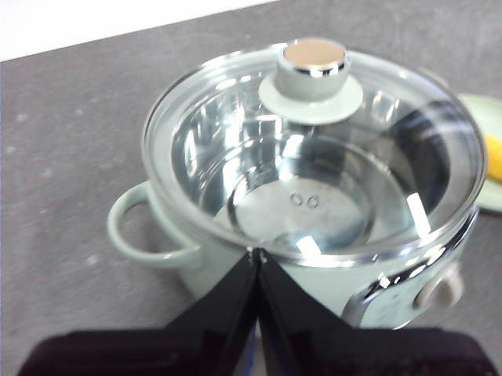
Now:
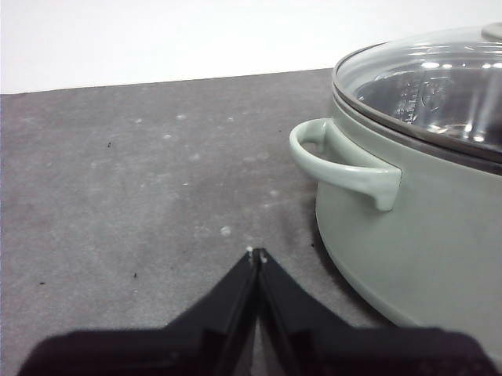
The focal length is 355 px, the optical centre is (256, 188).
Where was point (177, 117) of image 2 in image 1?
[18, 117]
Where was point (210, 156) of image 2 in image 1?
[64, 169]
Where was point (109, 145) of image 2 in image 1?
out of view
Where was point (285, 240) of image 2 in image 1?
hidden
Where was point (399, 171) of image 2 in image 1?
[199, 247]
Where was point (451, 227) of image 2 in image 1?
hidden
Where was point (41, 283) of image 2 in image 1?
out of view
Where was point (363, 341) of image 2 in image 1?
on the gripper
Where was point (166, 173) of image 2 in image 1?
[19, 202]
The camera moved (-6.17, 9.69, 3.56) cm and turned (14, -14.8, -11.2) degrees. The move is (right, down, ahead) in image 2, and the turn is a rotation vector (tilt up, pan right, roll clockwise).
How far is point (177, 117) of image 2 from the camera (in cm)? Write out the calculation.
Match in image 1: (18, 117)
Lens distortion: small
Corrected for the turn = (18, 117) rotated by (-14, 14.8, 11.2) degrees = (145, 178)
Shift in y = 178 - 117 = 61 px
Pixels from centre = 178 - 188 = -10 px
Depth = (focal length · move down - pixels from centre · move ahead) / shift = (355 · 9.69 - (-10) · 3.56) / 61 = (3439.95 - (-35.6)) / 61 = 3475.55 / 61 = 57.0 cm
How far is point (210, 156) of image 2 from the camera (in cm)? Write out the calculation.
Match in image 1: (64, 169)
Lens distortion: small
Corrected for the turn = (64, 169) rotated by (-14, 14.8, 11.2) degrees = (168, 229)
Shift in y = 229 - 156 = 73 px
Pixels from centre = 229 - 188 = 41 px
Depth = (focal length · move down - pixels from centre · move ahead) / shift = (355 · 9.69 - 41 · 3.56) / 73 = (3439.95 - 145.96) / 73 = 3293.99 / 73 = 45.1 cm
